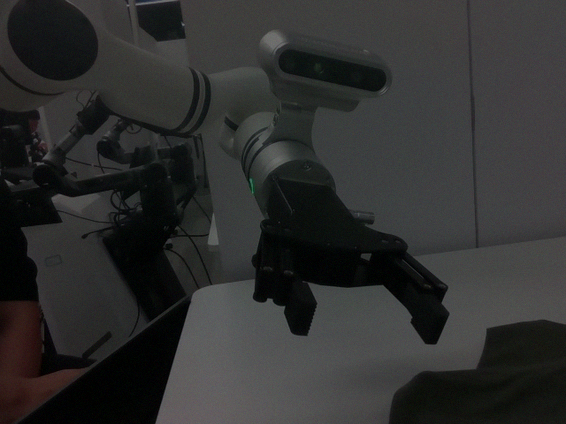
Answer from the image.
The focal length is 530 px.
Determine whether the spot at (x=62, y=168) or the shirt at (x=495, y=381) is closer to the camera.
The shirt at (x=495, y=381)

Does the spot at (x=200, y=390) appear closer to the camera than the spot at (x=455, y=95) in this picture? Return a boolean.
True

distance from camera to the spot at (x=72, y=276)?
Approx. 164.3 centimetres

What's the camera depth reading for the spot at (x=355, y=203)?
Approx. 78.4 centimetres

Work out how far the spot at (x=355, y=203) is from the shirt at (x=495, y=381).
Approx. 36.5 centimetres

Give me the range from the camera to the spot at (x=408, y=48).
Approx. 72.1 centimetres

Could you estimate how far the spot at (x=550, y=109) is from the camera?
Approx. 75.6 centimetres

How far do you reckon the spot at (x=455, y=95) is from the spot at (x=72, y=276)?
Approx. 131.3 centimetres

